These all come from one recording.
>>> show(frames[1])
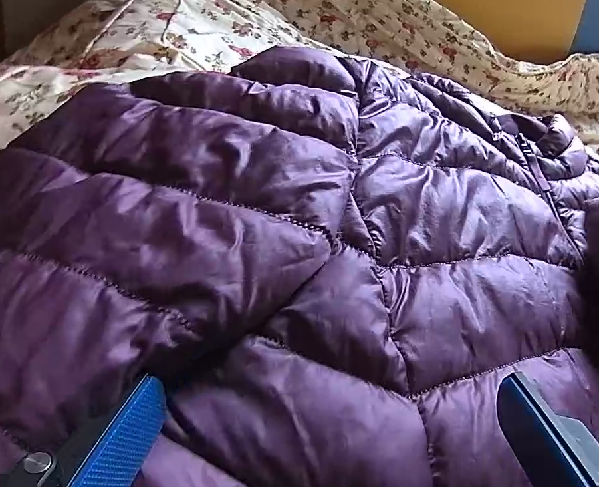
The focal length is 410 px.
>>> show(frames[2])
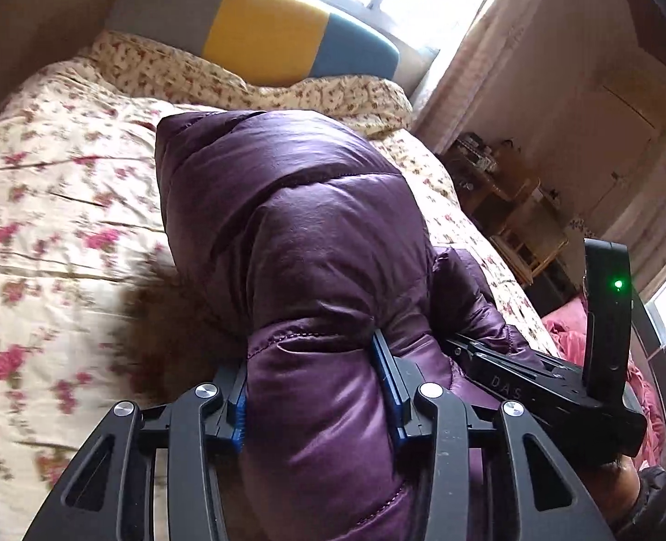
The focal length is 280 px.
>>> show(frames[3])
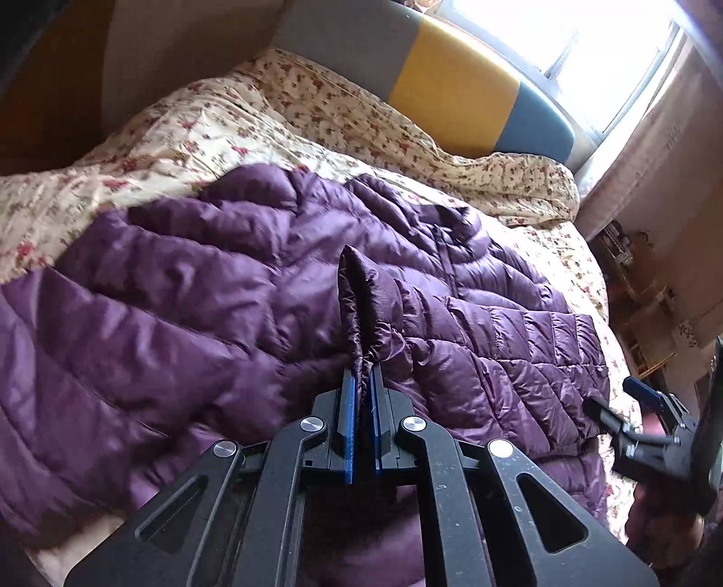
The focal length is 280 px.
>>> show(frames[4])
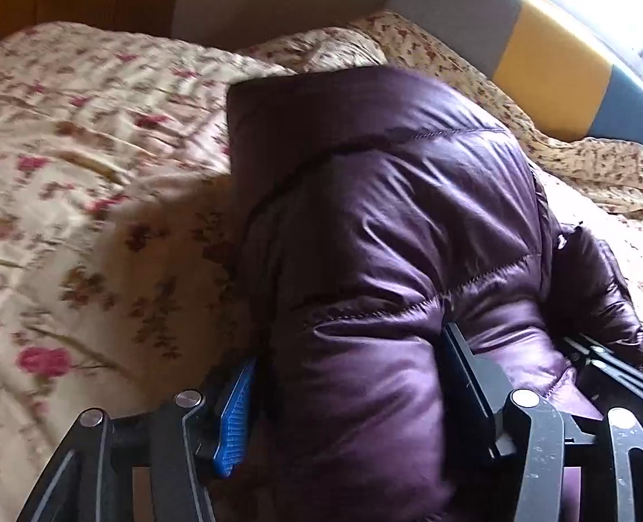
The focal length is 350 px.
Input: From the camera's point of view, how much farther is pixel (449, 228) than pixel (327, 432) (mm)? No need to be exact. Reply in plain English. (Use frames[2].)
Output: Behind pixel (327, 432), at a greater camera distance, sits pixel (449, 228), by 420 mm.
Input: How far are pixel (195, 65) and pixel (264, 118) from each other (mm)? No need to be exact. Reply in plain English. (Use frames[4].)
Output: The straight-line distance between pixel (195, 65) and pixel (264, 118) is 308 mm.
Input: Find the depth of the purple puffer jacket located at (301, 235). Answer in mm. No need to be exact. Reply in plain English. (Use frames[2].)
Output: The camera is separated from the purple puffer jacket located at (301, 235) by 105 mm.
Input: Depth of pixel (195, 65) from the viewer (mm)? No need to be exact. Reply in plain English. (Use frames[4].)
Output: Relative to the camera, pixel (195, 65) sits at a depth of 356 mm.
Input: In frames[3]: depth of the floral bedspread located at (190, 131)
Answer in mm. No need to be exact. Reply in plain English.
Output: The distance between the lens and the floral bedspread located at (190, 131) is 290 mm.
